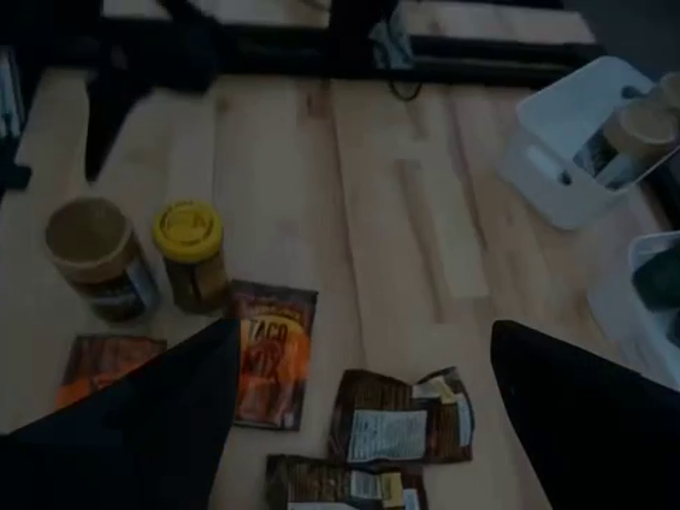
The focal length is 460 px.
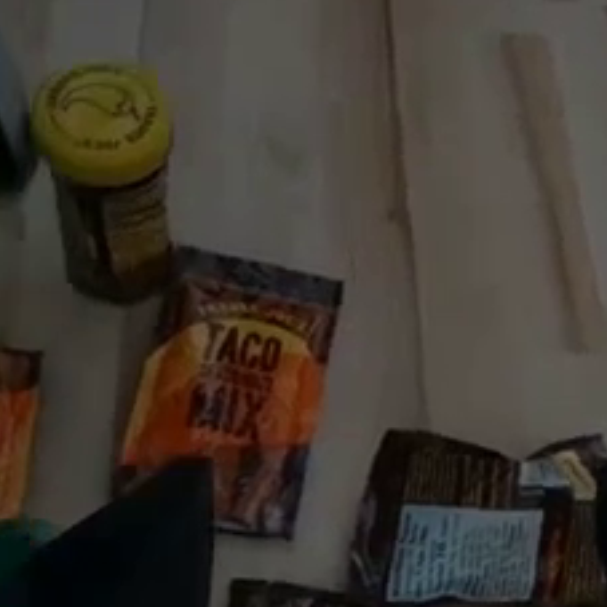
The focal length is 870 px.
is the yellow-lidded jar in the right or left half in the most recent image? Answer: left
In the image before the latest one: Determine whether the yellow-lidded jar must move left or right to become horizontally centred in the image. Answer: right
